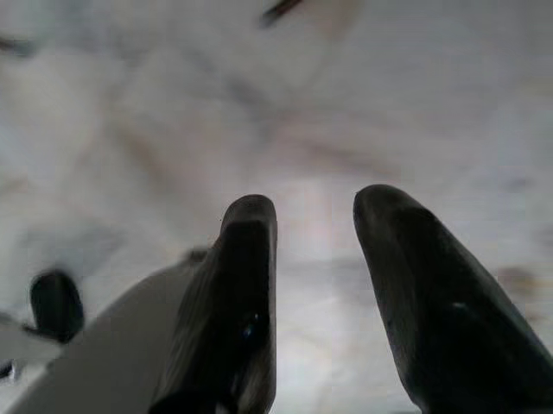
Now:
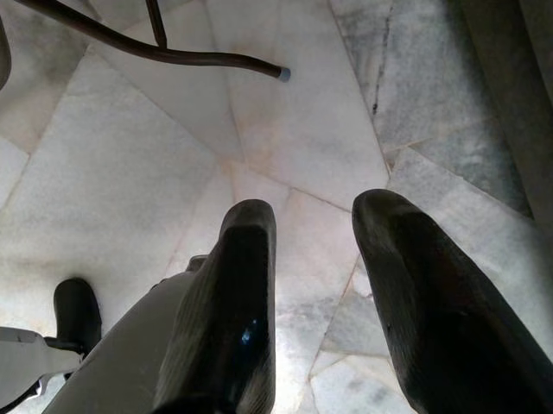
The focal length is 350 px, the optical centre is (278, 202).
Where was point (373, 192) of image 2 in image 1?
on the gripper
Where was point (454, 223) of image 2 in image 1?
hidden
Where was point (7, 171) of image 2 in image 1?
out of view
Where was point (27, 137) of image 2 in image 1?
out of view
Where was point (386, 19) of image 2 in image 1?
out of view
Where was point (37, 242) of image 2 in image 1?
out of view
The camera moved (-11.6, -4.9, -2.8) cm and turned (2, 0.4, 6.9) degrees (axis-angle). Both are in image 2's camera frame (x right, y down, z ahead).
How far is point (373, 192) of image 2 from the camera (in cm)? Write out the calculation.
In image 1: it moves with the camera, so can't triangulate
Estimated depth ~ 9.6 cm
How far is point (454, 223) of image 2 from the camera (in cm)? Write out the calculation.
In image 1: hidden, so can't triangulate
Estimated depth ~ 67.5 cm
